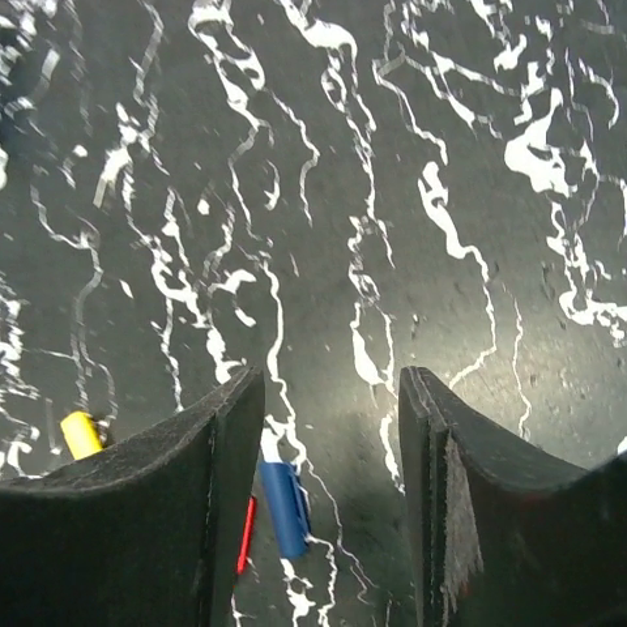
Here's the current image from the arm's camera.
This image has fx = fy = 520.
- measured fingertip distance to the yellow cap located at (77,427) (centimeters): 16
